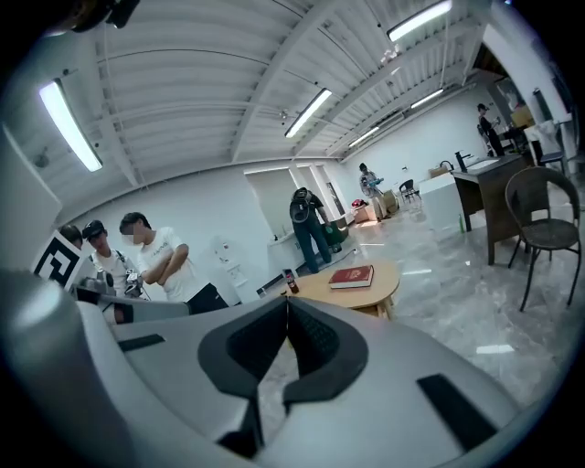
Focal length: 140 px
table position in the image	(380, 289)
range to the spot at (303, 260)	8.9 ft
